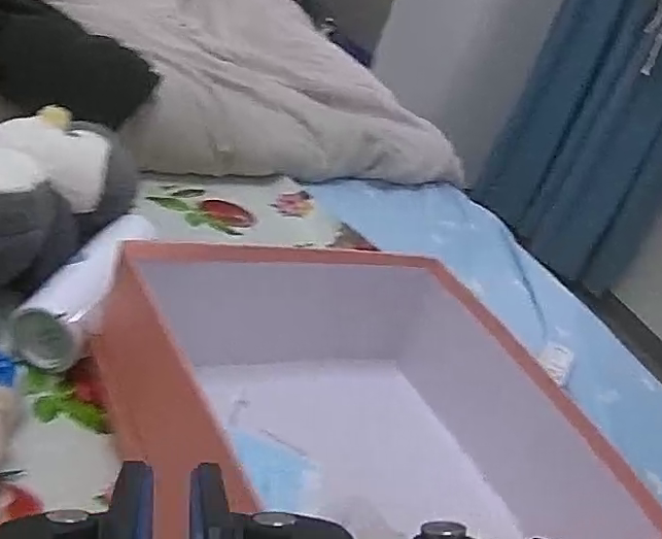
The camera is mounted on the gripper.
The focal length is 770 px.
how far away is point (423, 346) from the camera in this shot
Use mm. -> about 726 millimeters
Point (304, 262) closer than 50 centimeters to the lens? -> no
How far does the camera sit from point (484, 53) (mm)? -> about 2499 millimeters
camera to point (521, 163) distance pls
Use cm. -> about 280.1 centimeters
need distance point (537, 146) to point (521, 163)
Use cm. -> about 9.1 centimeters
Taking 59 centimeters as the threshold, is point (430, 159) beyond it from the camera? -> yes
